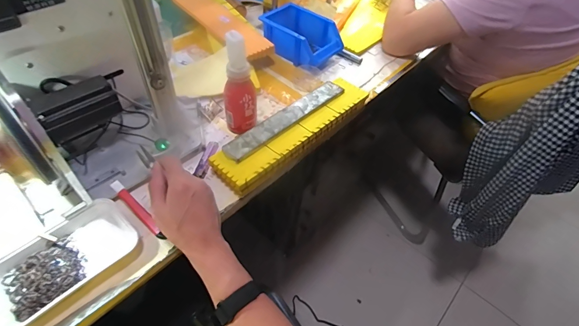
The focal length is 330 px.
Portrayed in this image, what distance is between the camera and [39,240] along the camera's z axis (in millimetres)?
455

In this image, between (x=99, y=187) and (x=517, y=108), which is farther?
(x=517, y=108)

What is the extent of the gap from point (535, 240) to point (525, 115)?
800 mm

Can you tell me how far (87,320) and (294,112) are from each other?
1.475 feet

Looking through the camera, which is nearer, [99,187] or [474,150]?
[99,187]

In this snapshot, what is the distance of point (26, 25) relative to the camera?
0.436 metres

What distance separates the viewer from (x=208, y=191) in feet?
1.585

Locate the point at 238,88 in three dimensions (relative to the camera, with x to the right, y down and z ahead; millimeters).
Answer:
(-89, -130, 570)

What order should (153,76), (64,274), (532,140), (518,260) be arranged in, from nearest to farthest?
1. (64,274)
2. (153,76)
3. (532,140)
4. (518,260)

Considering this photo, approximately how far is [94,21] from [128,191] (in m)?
0.266

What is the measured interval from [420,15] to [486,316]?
1.028 m

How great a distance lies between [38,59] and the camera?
1.642ft

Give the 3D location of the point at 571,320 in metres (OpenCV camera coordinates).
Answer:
(1.059, 0.591, 1.243)

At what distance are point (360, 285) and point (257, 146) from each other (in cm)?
91.3

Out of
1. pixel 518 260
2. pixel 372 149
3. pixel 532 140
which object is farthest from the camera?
pixel 518 260

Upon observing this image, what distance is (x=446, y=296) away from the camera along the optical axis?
48.47 inches

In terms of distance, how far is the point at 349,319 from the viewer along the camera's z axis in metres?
1.136

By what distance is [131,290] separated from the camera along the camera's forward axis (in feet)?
1.473

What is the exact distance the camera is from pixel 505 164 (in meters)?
0.833

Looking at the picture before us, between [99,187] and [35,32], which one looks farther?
[99,187]

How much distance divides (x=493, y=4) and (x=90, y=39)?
0.809 meters

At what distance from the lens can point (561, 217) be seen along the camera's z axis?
1.488 meters

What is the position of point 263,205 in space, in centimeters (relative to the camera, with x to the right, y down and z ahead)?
(-5.5, 8.9, 68.2)
